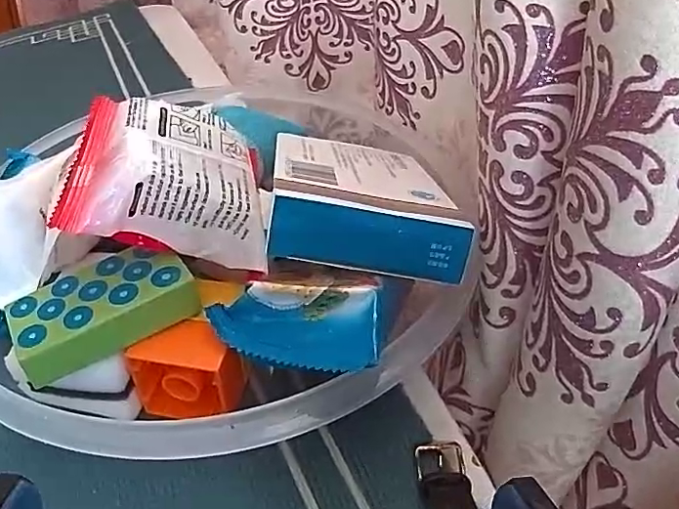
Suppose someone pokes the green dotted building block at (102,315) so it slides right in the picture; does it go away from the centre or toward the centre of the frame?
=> Toward the centre.
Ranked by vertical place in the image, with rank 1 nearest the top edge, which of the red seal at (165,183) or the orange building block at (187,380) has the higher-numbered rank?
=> The orange building block.
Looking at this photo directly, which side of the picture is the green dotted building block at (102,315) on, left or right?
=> Left.
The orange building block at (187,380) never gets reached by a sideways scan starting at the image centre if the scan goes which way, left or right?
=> Right.
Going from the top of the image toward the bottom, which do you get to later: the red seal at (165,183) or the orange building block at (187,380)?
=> The orange building block.
